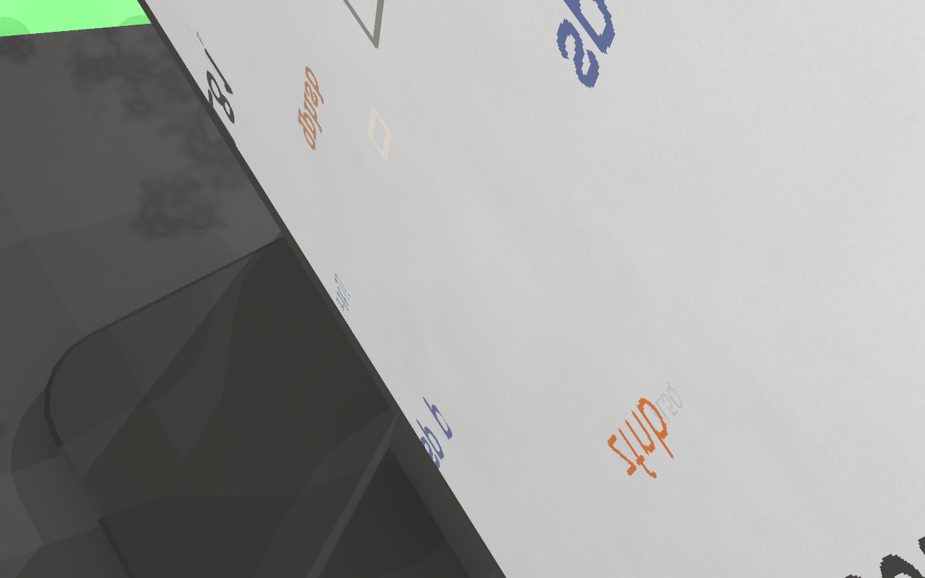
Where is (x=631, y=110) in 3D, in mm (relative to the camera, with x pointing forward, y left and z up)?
(182, -22, 23)

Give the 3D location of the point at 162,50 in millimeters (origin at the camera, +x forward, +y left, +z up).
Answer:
(513, 109, 87)

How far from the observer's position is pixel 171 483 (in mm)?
443

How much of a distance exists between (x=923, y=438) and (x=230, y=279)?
1.115ft

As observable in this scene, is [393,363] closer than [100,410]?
Yes

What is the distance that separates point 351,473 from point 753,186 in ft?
0.997

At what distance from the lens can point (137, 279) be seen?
0.479 m

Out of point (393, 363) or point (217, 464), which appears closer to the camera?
point (393, 363)

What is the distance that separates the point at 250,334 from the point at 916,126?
35.2 centimetres

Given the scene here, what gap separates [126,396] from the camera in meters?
0.452

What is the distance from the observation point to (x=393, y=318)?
33.6 centimetres

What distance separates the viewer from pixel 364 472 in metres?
0.452

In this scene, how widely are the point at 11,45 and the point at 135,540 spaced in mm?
190

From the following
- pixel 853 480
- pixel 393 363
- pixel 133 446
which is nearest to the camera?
pixel 853 480

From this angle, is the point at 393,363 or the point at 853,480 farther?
the point at 393,363

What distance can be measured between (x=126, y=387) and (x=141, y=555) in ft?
0.181

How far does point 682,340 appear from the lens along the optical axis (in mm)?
201

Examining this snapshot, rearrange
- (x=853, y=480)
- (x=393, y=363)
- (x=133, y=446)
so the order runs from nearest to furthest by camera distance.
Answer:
(x=853, y=480) < (x=393, y=363) < (x=133, y=446)

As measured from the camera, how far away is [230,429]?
0.452 m

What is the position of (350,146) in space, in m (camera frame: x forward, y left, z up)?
(0.299, 0.024, 0.030)

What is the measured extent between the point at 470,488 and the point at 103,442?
152 millimetres

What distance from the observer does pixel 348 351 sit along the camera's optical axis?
46.7cm

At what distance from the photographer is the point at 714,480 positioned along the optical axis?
8.47 inches
